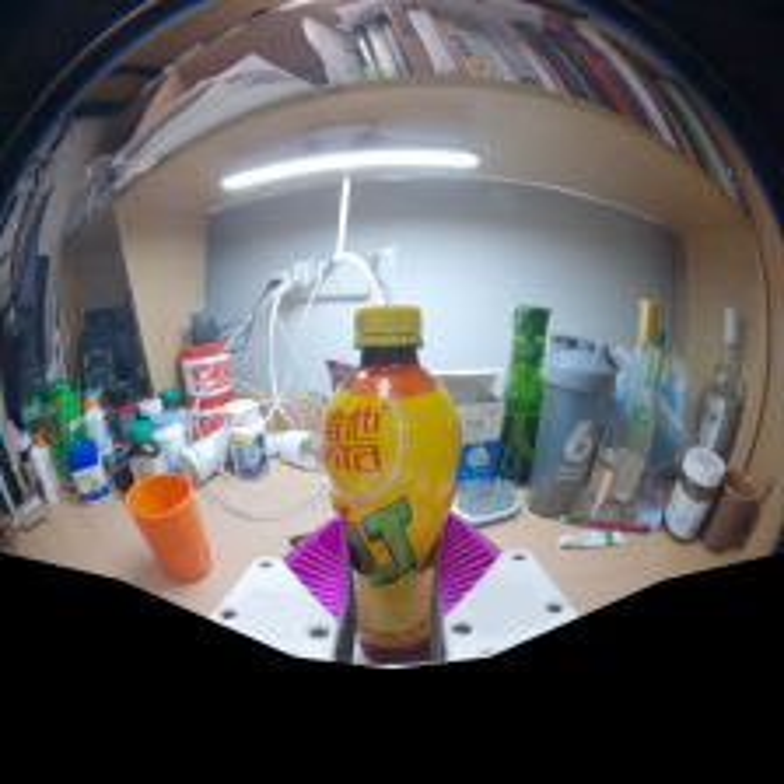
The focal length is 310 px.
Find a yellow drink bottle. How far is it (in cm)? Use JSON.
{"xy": [390, 428], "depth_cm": 9.1}
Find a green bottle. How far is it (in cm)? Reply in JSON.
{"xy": [523, 379], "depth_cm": 37.8}
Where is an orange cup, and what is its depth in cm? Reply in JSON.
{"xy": [176, 544], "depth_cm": 18.7}
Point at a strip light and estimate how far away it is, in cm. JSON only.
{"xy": [362, 159], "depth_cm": 26.3}
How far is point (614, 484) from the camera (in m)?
0.288
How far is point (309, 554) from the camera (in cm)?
9.6
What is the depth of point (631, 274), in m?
0.472
